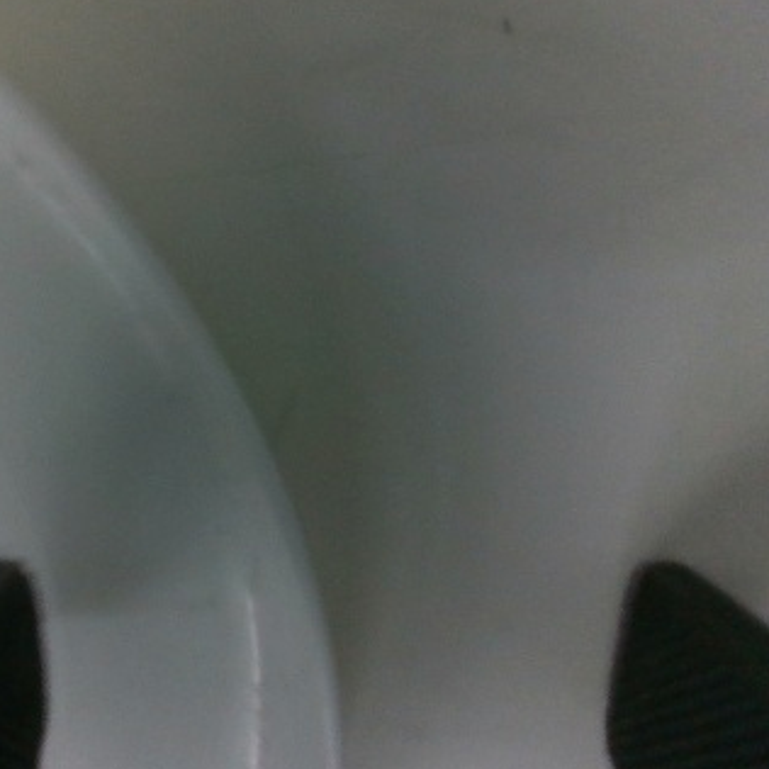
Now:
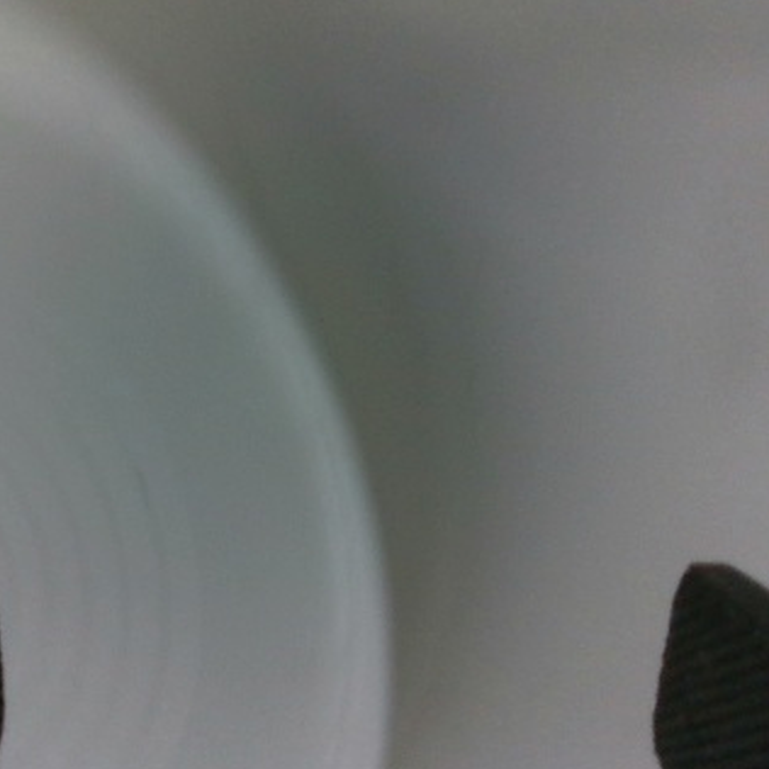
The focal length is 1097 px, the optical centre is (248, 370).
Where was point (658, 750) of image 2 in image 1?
on the gripper
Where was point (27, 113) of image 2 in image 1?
out of view
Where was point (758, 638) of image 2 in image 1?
on the gripper
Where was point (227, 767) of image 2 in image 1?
out of view
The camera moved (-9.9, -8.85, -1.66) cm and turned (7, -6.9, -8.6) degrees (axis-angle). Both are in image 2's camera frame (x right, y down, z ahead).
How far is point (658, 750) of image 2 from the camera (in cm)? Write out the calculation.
In image 1: it moves with the camera, so can't triangulate
Depth ≈ 12.1 cm
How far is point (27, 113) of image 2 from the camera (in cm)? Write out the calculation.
In image 1: out of view, so can't triangulate
Depth ≈ 15.8 cm
